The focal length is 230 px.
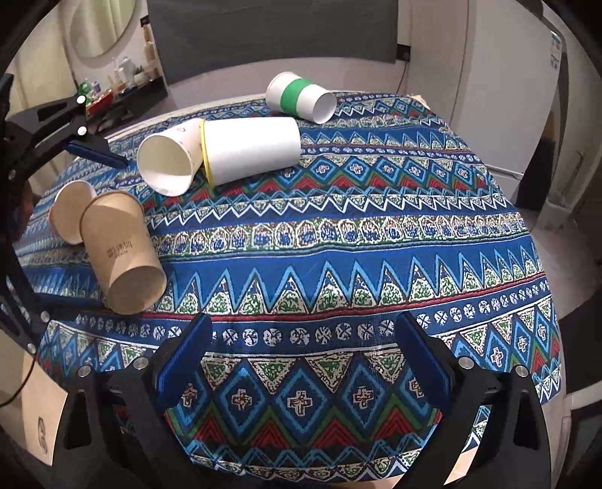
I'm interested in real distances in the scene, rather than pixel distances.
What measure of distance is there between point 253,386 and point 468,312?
15.9cm

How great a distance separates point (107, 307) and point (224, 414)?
143mm

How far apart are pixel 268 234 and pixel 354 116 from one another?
25.7 centimetres

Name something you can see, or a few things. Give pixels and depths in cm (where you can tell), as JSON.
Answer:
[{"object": "white yellow-rimmed cup", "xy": [252, 149], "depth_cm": 19.0}, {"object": "small cup", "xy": [69, 210]}, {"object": "dark panel", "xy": [271, 34]}, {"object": "green-banded cup", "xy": [301, 98], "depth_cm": 27.4}]

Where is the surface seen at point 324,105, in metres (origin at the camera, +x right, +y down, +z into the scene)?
(0.035, -0.206, 0.283)

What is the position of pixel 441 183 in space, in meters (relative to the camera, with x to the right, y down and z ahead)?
(0.160, -0.075, 0.219)

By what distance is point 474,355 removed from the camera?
4.55 inches

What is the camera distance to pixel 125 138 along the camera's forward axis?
39.5cm

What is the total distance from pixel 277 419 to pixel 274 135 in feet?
0.722

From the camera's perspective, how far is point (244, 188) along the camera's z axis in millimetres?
224

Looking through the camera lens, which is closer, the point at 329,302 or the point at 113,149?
the point at 329,302

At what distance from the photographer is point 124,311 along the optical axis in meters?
0.132

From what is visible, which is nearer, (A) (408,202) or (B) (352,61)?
(A) (408,202)

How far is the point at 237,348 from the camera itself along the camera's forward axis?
0.134 m

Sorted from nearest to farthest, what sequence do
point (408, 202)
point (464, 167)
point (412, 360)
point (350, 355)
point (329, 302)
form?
point (412, 360) → point (350, 355) → point (329, 302) → point (408, 202) → point (464, 167)

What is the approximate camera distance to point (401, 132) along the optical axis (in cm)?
28.3

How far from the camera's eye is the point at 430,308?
141 millimetres

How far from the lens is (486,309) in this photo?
0.134 m
